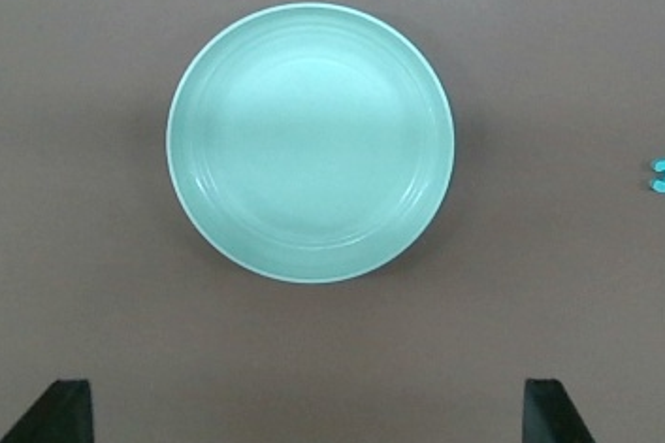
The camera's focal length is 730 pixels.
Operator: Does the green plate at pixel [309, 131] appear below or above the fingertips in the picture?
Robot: above
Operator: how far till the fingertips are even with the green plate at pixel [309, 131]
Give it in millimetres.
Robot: 362
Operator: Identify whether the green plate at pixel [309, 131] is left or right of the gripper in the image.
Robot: left
